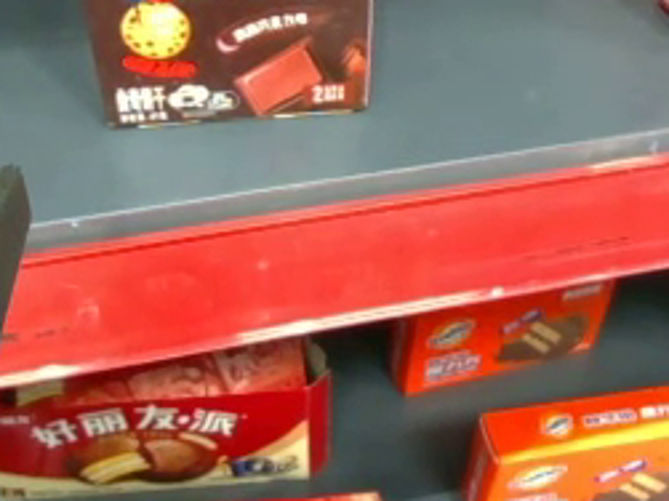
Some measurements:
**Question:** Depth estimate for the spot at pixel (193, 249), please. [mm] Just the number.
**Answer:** 264

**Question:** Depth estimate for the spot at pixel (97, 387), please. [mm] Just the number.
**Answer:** 572

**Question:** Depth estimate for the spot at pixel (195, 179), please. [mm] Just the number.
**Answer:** 276

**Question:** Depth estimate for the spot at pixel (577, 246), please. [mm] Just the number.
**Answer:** 292

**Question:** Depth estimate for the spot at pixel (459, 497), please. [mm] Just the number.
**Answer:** 646

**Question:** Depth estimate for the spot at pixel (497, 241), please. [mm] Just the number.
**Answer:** 286

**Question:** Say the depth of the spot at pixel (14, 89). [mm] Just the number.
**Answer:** 311

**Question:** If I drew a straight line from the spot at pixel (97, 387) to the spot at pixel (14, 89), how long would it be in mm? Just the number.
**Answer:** 304

